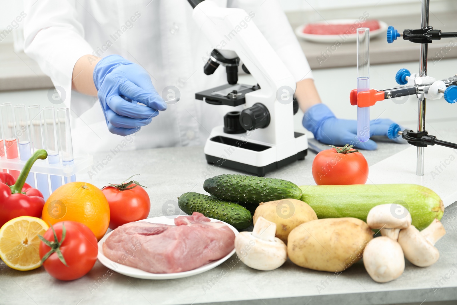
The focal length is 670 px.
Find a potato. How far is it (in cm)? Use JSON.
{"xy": [329, 243], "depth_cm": 75.8}
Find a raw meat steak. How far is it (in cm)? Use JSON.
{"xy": [169, 243], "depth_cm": 78.0}
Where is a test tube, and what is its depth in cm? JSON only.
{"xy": [362, 81], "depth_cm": 85.7}
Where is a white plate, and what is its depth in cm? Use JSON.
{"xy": [157, 276], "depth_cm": 75.8}
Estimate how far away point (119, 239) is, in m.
0.800
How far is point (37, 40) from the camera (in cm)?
119.9
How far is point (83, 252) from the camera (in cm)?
76.3
